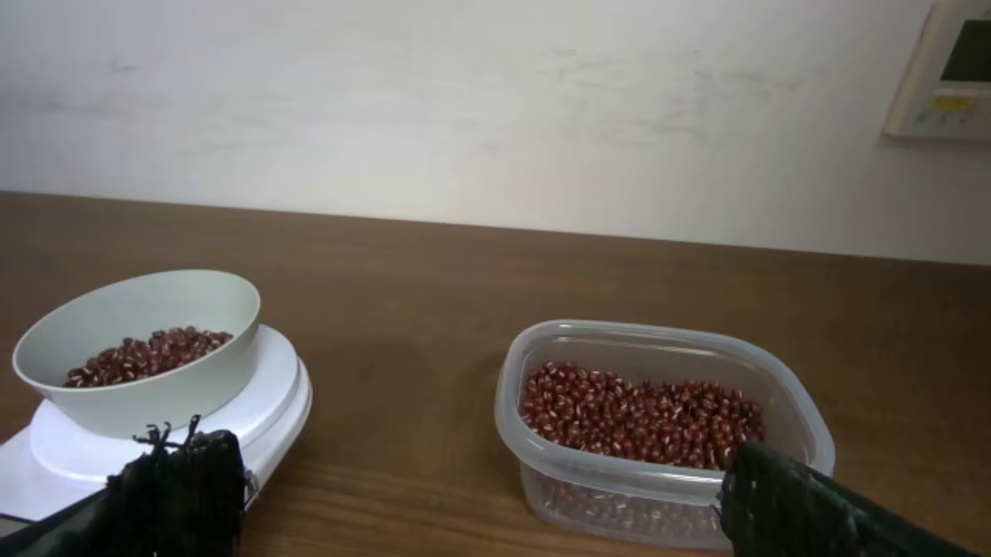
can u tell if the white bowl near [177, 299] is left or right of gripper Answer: From what I can see, left.
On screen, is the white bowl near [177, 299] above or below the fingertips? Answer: In the photo, the white bowl near [177, 299] is above the fingertips.
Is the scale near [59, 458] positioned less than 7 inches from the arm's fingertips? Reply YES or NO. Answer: NO
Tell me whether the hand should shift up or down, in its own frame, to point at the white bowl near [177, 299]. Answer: Move down.
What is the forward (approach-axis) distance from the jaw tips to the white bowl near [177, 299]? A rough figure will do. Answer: 23 centimetres more.
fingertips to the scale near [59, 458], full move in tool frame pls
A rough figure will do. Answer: Move the gripper 23 centimetres left, 12 centimetres down and 12 centimetres forward.
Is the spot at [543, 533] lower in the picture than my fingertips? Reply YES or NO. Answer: YES.
